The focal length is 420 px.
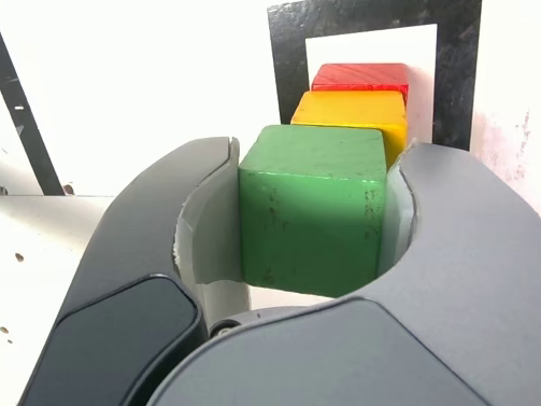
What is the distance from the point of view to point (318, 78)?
0.189 metres

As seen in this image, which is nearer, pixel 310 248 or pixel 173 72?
pixel 310 248

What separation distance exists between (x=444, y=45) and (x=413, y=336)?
0.179 meters

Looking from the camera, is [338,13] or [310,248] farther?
[338,13]

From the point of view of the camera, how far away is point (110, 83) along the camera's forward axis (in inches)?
9.69

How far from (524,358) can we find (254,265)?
0.073 m

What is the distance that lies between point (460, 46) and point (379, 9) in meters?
0.042

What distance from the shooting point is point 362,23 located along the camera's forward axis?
7.92 inches

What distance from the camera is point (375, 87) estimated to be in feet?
0.574

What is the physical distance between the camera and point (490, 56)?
0.198 metres

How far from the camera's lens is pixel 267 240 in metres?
0.115

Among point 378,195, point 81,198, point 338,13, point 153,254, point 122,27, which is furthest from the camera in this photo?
point 81,198

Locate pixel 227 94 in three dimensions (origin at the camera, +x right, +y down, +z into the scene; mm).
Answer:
(-25, -62, 234)

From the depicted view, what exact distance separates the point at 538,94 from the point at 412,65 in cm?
5.9

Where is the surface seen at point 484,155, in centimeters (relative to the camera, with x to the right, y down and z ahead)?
(11.0, -2.5, 22.2)

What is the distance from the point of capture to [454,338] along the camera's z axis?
5.8 centimetres

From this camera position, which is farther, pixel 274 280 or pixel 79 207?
pixel 79 207

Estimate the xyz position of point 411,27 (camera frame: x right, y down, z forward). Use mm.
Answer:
(66, -83, 198)

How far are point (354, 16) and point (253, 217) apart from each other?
5.34 inches

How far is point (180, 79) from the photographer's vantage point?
236 millimetres

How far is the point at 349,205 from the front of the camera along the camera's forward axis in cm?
10.6

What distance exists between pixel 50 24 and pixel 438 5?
0.698 ft

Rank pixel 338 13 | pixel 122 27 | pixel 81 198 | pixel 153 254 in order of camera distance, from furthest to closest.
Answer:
pixel 81 198 > pixel 122 27 > pixel 338 13 > pixel 153 254
